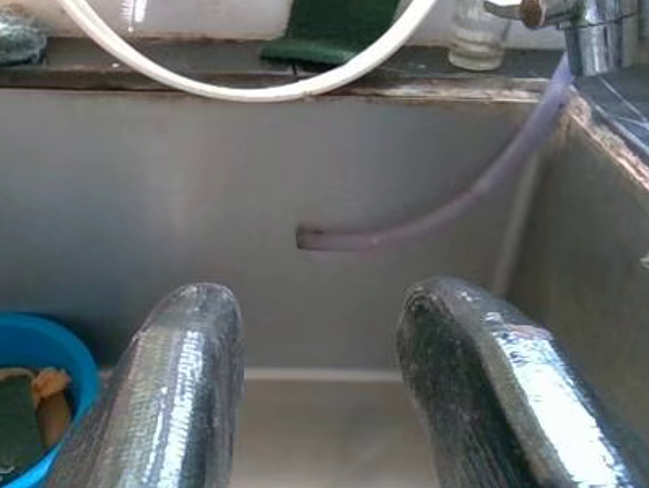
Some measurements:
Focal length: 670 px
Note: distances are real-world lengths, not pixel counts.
A straight line from the spot at (466, 386) to the spot at (521, 287) would be 354 mm long.
The spot at (34, 194) and the spot at (490, 41) are 286 mm apart.
The distance from the camera to the spot at (466, 386) comes out to 75 mm.
The spot at (490, 41) sits 377 mm from the camera.
When the spot at (223, 130) and the spot at (498, 278) are compared by camera distance, the farther is the spot at (498, 278).
In the real scene, the spot at (223, 130) and the spot at (498, 278) are separated by 203 mm, point to point.
The camera sees the spot at (521, 287) at a depth of 412 mm.
